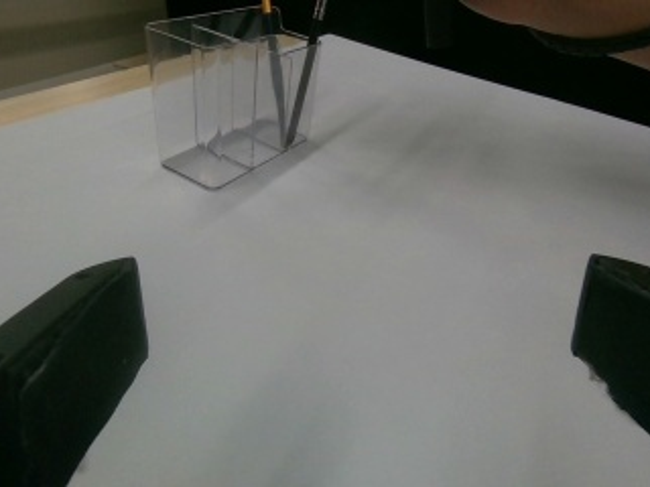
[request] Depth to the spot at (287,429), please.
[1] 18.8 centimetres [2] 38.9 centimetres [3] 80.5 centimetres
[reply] 1
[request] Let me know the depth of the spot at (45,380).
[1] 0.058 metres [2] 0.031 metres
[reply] 1
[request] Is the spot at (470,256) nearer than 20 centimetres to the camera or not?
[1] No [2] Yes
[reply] 1
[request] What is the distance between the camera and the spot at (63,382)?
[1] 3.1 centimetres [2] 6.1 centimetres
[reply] 2
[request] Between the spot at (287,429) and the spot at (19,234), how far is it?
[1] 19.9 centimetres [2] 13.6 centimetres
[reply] 1
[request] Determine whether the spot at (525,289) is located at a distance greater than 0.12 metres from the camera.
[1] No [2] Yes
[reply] 2
